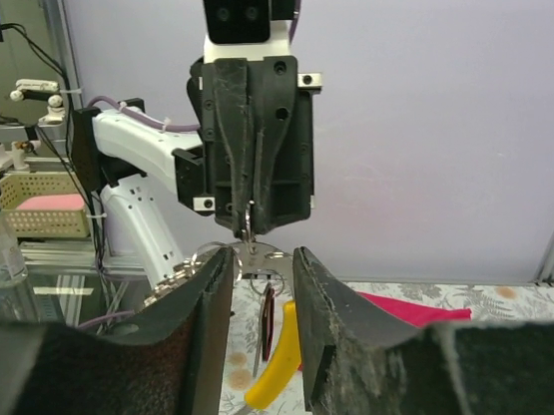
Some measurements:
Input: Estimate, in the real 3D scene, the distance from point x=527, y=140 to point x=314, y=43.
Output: ~462 mm
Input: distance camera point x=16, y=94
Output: ~1648 mm
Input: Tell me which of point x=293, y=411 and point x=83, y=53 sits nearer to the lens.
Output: point x=293, y=411
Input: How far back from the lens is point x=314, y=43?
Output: ~686 mm
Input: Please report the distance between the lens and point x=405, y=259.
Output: ~904 mm
